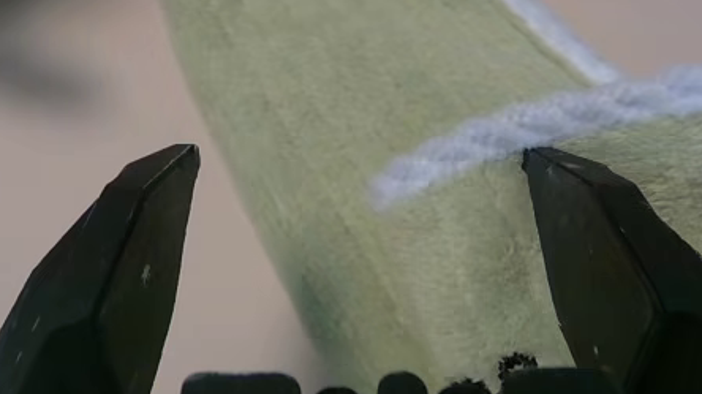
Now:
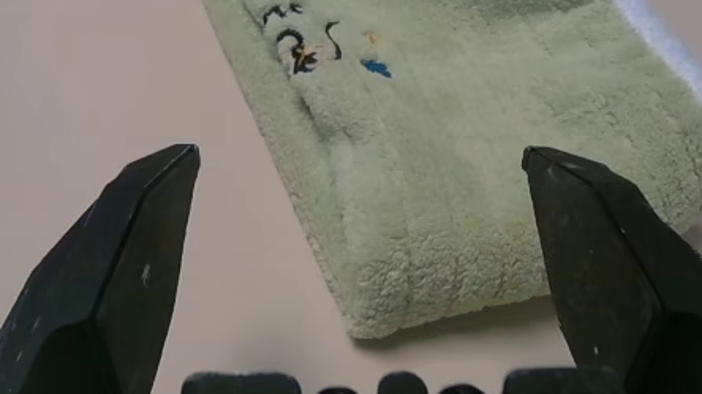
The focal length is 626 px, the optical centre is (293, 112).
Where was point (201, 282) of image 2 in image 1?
out of view
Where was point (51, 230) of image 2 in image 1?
out of view
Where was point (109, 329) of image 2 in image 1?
on the gripper
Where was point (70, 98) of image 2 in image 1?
out of view
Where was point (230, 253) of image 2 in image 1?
out of view
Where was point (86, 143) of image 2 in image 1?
out of view
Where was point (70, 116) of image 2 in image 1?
out of view
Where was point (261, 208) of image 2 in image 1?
out of view
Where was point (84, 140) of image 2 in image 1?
out of view
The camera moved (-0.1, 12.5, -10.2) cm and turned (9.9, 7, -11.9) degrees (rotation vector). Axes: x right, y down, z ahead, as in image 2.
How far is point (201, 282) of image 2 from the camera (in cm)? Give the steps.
Same point in image 1: out of view, so can't triangulate
Depth ≈ 17.2 cm
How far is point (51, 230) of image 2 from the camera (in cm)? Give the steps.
Same point in image 1: out of view, so can't triangulate
Depth ≈ 18.0 cm
